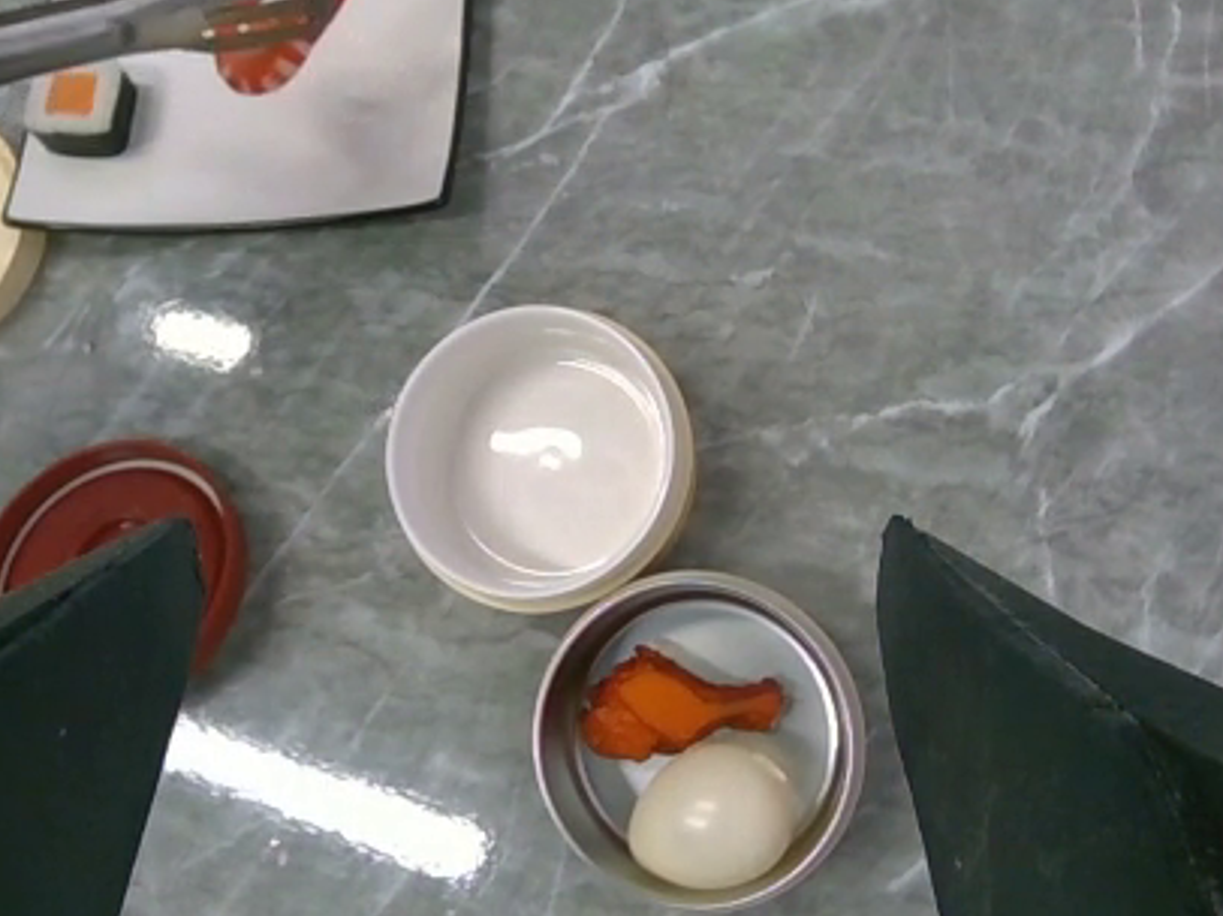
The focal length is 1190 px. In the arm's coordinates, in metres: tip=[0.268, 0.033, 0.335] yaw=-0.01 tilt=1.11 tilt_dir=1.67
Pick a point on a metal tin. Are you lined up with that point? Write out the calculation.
Metal tin: at (558, 742)
Where the gripper would land if it went straight down: (744, 627)
Gap right in the image ≈ -0.070 m
Gap up in the image ≈ -0.042 m
Image right, in the arm's axes = (cos(yaw), sin(yaw)) = (cos(-0.01), sin(-0.01)) = (1.000, -0.010)
Image up, in the arm's axes = (-sin(yaw), cos(yaw)) = (0.010, 1.000)
Move = gap right × image right + gap up × image up = -0.070 × (1.000, -0.010) + (-0.042) × (0.010, 1.000) = (-0.070, -0.041) m
Goal = tip + move = (0.268, 0.033) + (-0.070, -0.041) = (0.198, -0.008) m
Distance to move = √((-0.070)² + (-0.041)²) = 0.081 m
Lined up (within 0.02 m)? 0.081 ≥ 0.02, so no
